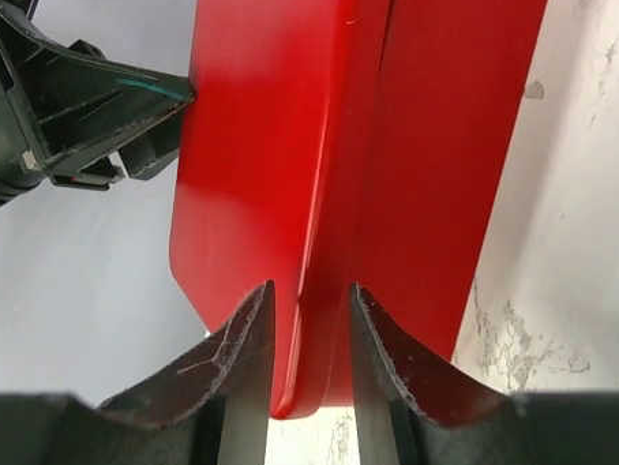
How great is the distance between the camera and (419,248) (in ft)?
0.55

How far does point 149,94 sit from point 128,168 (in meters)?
0.08

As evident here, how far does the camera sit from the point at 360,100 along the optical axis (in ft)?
0.46

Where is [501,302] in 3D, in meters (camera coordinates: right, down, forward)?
(0.060, 0.022, 0.166)

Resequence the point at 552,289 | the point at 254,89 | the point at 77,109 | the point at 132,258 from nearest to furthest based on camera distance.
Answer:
the point at 552,289
the point at 254,89
the point at 77,109
the point at 132,258

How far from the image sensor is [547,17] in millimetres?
161

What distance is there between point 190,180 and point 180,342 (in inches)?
13.90

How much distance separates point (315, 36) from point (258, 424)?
10.3 cm

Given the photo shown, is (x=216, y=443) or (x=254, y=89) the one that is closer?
(x=216, y=443)

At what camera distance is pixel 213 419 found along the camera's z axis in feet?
0.21

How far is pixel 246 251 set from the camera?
18.9 centimetres

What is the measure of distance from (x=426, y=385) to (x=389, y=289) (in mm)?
88

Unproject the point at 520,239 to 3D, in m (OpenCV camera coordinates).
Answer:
(0.064, 0.002, 0.162)

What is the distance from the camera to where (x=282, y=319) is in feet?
0.51

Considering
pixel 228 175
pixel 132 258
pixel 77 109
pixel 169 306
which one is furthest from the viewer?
pixel 169 306

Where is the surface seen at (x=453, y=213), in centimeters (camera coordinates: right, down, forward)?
(4.5, -0.6, 16.7)

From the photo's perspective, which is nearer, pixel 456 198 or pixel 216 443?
pixel 216 443

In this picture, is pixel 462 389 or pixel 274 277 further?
pixel 274 277

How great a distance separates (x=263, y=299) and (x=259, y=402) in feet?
0.10

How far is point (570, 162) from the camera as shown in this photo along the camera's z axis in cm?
14.8

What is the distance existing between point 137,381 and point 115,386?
0.076ft

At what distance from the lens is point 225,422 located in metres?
0.07

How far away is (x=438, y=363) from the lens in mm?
90
